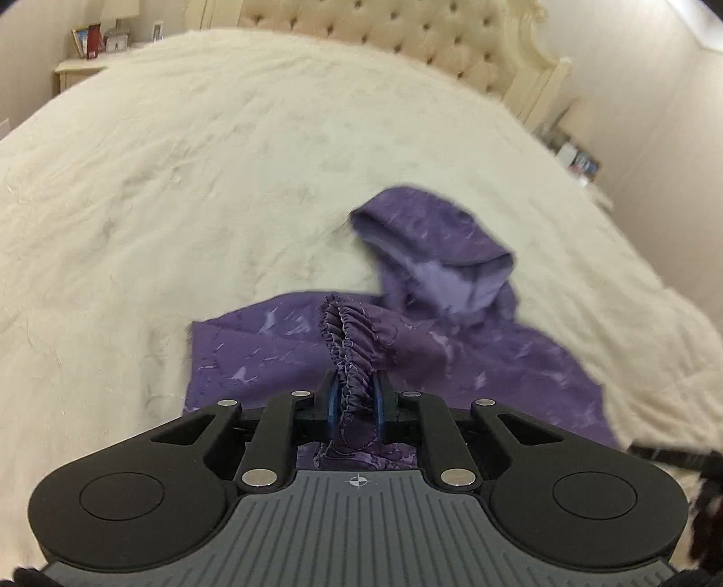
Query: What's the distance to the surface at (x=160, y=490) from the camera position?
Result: 5.1 cm
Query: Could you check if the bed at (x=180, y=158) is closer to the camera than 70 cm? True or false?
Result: true
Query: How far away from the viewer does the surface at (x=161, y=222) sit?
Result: 29.8 cm
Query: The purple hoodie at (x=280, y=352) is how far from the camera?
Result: 24.5 cm
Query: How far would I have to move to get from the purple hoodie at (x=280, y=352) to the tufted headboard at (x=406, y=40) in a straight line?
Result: 142.6 cm
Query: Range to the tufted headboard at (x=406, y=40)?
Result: 107.8 cm
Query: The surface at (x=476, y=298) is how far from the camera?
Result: 37.8 cm
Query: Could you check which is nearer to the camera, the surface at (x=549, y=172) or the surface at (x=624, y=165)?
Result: the surface at (x=549, y=172)
